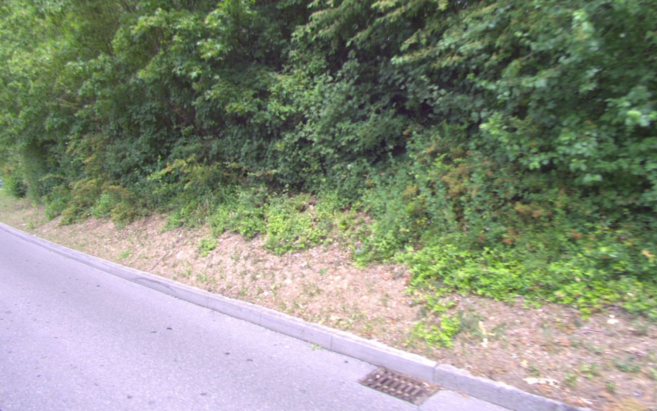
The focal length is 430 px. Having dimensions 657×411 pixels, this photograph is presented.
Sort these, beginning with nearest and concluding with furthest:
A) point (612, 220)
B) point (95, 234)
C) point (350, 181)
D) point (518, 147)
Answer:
point (612, 220) < point (518, 147) < point (350, 181) < point (95, 234)

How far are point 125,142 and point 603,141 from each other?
941 centimetres

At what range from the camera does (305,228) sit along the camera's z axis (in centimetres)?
572

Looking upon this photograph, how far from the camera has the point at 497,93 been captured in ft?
14.2

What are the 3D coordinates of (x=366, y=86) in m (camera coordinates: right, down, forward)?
(0.53, -1.63, 6.05)

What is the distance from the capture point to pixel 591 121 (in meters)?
3.55

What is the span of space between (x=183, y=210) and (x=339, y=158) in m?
3.60

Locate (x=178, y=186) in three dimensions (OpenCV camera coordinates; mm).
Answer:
(-3079, -387, 8846)

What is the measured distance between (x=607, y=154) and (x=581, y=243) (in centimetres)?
72

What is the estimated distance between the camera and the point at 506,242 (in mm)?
3913

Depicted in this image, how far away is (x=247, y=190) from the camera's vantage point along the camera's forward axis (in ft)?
23.1

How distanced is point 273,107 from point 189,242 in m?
2.58

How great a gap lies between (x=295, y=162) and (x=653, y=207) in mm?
4367

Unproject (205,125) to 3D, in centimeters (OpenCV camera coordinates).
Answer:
(-213, -134, 743)

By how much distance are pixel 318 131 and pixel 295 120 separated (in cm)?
73

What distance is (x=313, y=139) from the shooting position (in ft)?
22.3

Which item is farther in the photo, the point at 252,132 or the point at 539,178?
the point at 252,132

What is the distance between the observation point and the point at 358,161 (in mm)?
5929

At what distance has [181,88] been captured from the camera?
24.5ft

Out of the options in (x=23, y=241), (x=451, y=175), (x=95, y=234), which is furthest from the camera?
(x=23, y=241)

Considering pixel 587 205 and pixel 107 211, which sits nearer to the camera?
pixel 587 205

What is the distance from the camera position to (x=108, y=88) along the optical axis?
8558mm

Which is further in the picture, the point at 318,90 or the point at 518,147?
the point at 318,90
